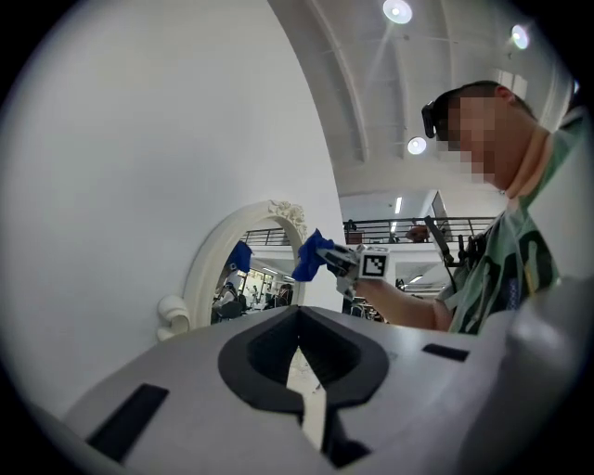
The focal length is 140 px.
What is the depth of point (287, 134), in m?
0.62
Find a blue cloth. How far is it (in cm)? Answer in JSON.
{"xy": [310, 261], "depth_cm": 34.5}
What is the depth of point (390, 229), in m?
3.49
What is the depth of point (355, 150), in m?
3.85
